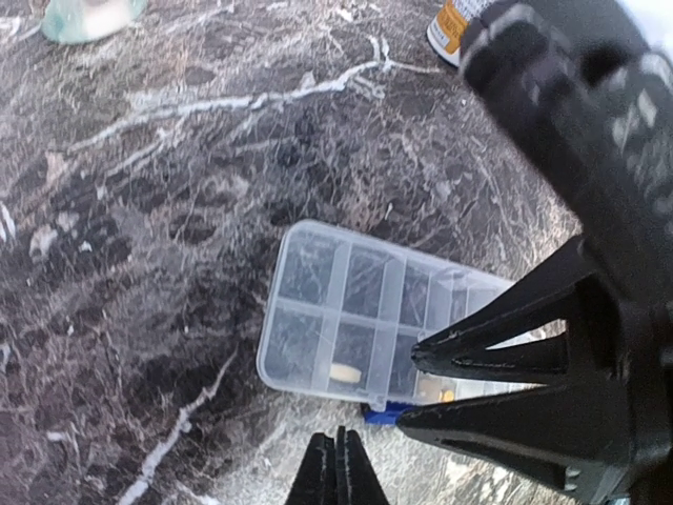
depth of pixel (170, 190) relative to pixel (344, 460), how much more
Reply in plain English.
The camera's distance to pixel (170, 190) is greater than its distance to pixel (344, 460) by 7.0cm.
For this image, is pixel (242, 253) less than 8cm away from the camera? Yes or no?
no
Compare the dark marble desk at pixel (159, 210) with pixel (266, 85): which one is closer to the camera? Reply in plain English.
The dark marble desk at pixel (159, 210) and pixel (266, 85) differ in depth, and the closer of them is the dark marble desk at pixel (159, 210).
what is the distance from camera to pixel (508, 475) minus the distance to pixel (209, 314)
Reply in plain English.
Seen from the camera, pixel (508, 475) lies further off than pixel (209, 314) by about 2.2cm.
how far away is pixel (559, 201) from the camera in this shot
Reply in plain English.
Pixel (559, 201) has a depth from the camera of 22.7cm.
